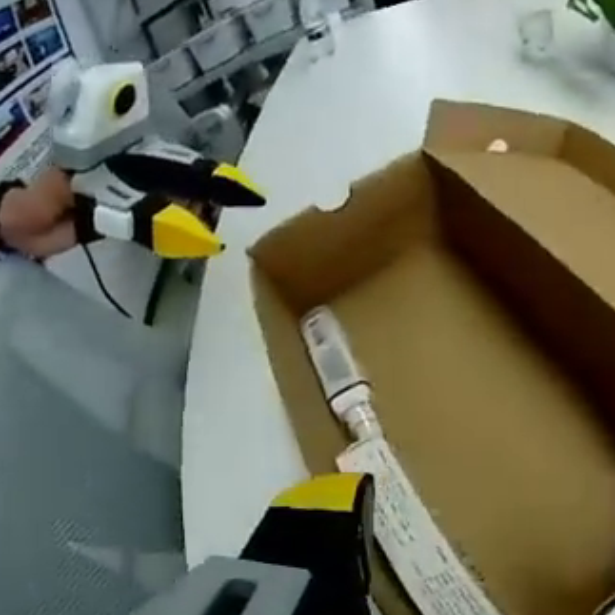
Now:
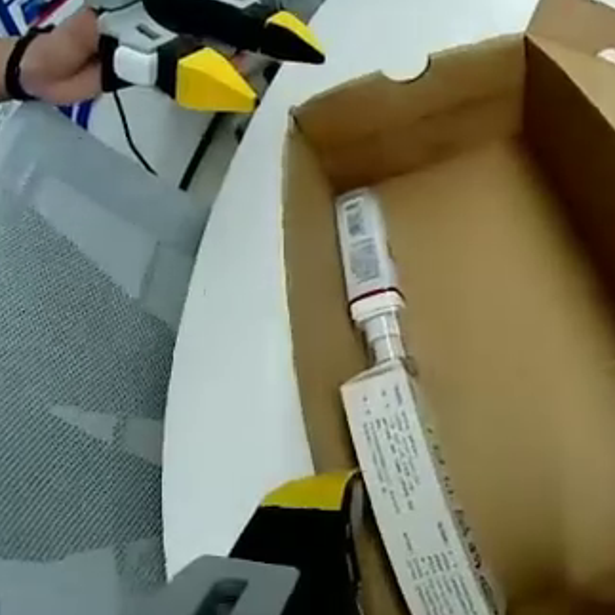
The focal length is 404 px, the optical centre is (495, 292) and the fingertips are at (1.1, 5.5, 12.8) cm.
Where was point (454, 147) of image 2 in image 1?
[386, 256]
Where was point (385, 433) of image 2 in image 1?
[378, 486]
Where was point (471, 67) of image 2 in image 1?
[385, 187]
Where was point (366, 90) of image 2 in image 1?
[305, 224]
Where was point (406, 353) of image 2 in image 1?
[381, 429]
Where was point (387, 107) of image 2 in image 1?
[325, 235]
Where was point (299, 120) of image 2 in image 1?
[257, 258]
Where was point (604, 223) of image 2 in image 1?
[521, 291]
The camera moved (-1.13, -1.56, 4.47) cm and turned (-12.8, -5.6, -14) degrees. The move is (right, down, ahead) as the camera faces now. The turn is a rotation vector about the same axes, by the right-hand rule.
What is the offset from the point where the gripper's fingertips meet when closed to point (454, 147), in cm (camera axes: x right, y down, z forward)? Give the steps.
In image 1: (386, 256)
Lens distortion: small
Without the rotation = (386, 256) rotated by (12.8, 5.6, 14) degrees = (446, 142)
Disparity in x = 446 − 454 = -8 px, too small to triangulate
Depth by eye ≈ 27.0 cm
Right of the camera ≈ -2.9 cm
Down from the camera ≈ -10.2 cm
Offset = (right, down, depth) − fingertips = (-2.9, -10.2, 27.0) − (1.1, 5.5, 12.8) = (-4.0, -15.7, 14.2) cm
Between the fingers? no
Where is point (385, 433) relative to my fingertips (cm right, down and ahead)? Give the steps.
In image 1: (378, 486)
Lens distortion: too large to triangulate
Depth by eye ≈ 13.9 cm
Right of the camera ≈ -4.1 cm
Down from the camera ≈ 5.2 cm
Offset = (right, down, depth) − fingertips = (-4.1, 5.2, 13.9) − (1.1, 5.5, 12.8) = (-5.2, -0.3, 1.1) cm
Between the fingers? no
